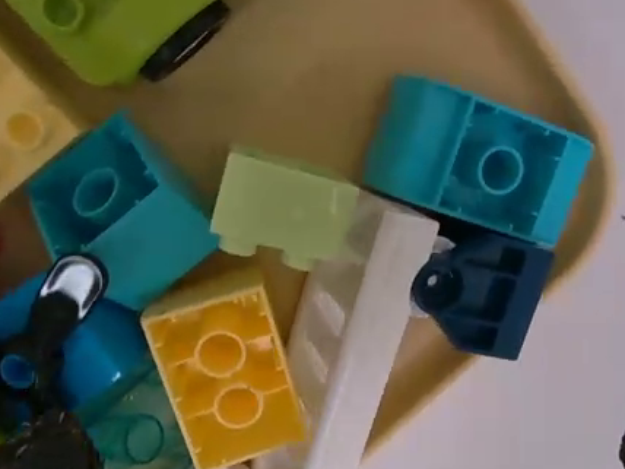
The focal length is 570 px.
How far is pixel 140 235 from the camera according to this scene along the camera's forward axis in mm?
142

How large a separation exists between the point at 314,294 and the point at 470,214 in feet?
0.16

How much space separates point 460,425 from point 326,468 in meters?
0.07

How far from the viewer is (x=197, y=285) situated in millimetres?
164

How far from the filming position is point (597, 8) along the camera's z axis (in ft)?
0.55

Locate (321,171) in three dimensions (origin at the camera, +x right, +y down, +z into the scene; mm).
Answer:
(3, -16, 150)

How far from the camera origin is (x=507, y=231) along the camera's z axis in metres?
0.15

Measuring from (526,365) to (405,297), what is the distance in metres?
0.08

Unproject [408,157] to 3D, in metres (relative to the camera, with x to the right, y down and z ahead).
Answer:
(0.025, -0.021, 0.150)

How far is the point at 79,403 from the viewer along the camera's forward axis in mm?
151

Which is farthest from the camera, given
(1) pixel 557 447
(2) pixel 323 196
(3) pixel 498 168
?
(1) pixel 557 447

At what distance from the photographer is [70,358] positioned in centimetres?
14.9

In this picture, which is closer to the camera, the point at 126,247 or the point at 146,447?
the point at 126,247

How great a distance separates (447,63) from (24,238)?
0.425 ft

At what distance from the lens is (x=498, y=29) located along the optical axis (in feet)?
0.54

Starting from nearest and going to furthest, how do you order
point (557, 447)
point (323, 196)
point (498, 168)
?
point (323, 196) < point (498, 168) < point (557, 447)

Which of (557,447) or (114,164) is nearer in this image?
(114,164)

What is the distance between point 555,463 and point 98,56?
0.655ft

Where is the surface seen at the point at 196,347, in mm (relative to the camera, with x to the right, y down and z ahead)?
(-30, 29, 151)

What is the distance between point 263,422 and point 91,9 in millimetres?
111

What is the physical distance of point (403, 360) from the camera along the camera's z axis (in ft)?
0.60

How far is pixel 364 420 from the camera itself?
0.485 feet

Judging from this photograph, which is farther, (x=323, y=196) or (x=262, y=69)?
(x=262, y=69)
